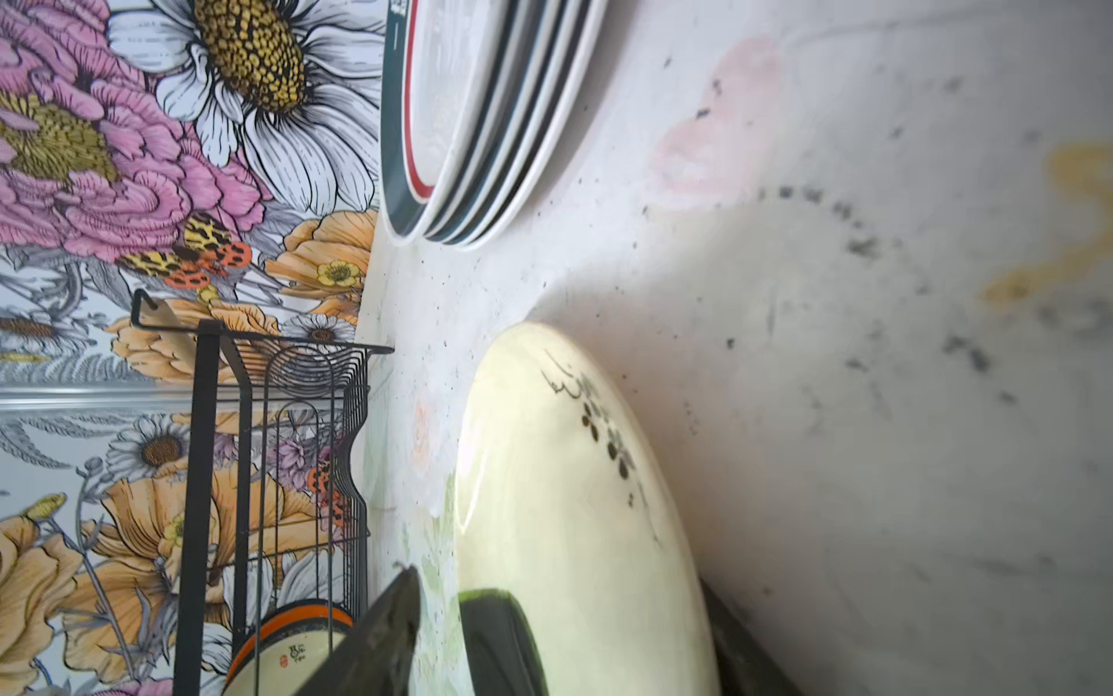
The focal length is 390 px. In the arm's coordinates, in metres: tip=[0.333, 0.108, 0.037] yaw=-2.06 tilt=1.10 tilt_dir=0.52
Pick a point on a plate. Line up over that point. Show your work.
Plate: at (581, 600)
Spot straight below the gripper: (633, 561)
Error right in the image ≈ -0.014 m
Error up in the image ≈ -0.014 m
Image right, in the arm's axes = (cos(yaw), sin(yaw)) = (cos(-2.06), sin(-2.06)) = (-0.470, -0.883)
Image up, in the arm's axes = (-sin(yaw), cos(yaw)) = (0.883, -0.470)
Move = error right × image right + error up × image up = -0.014 × (-0.470, -0.883) + (-0.014) × (0.883, -0.470) = (-0.006, 0.019) m
Goal = tip + move = (0.333, 0.108) + (-0.006, 0.019) = (0.327, 0.127) m
Distance to move = √((-0.006)² + 0.019²) = 0.01992 m
Lined up already (within 0.02 m)? 0.01992 < 0.02, so yes
